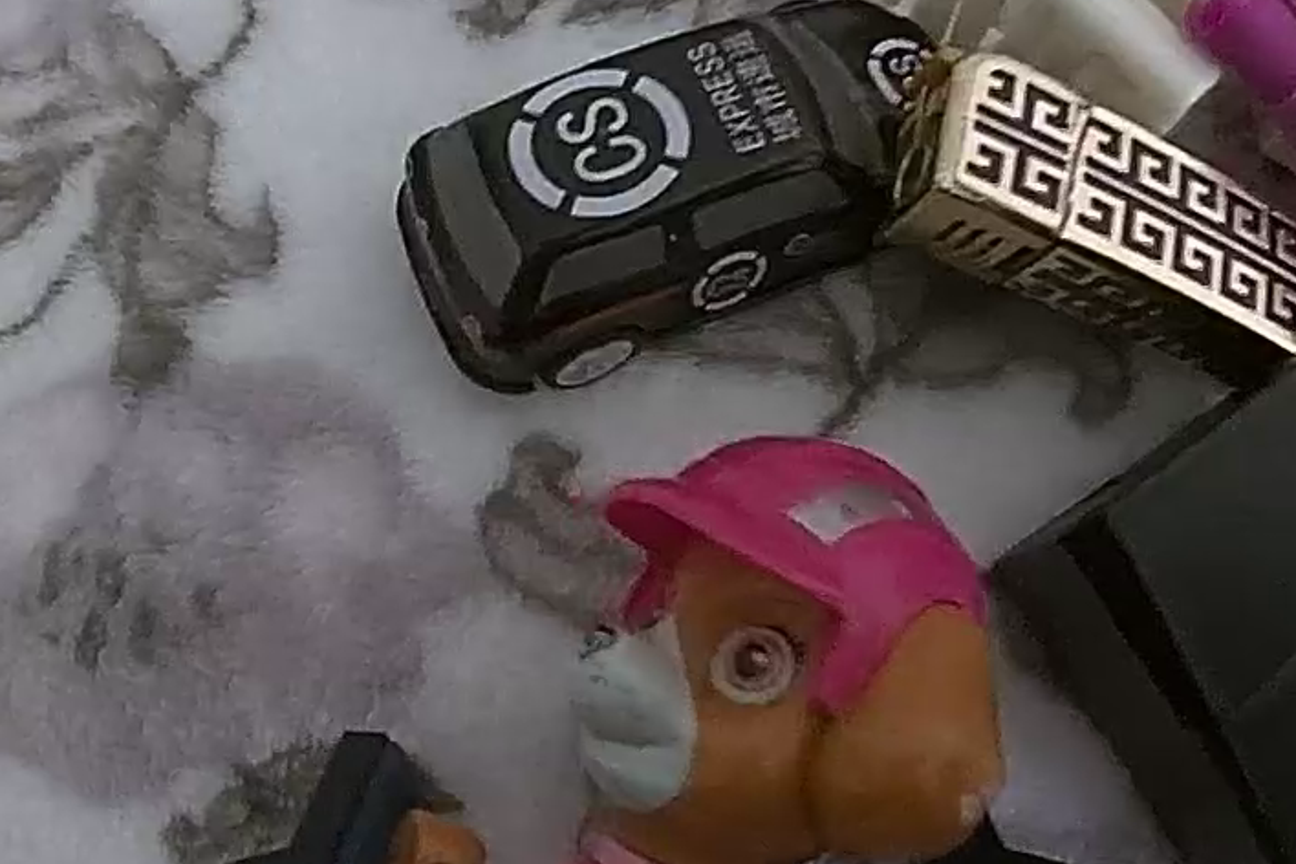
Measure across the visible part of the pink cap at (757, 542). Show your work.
Real size ~ 2.7 cm
Endpoints: (620, 485), (921, 611)
Apparent size = sqrt((921 - 620)**2 + (611 - 485)**2) = 326 px
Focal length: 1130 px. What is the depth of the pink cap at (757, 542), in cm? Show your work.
Distance from the camera = focal length * real size / apparent size = 1130 * 2.7 / 326 = 9.4 cm
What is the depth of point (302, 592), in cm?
13.1
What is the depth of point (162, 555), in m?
0.13
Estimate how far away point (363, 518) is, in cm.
13.3
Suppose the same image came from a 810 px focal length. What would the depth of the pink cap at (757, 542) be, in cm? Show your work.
Distance from the camera = focal length * real size / apparent size = 810 * 2.7 / 326 = 6.7 cm
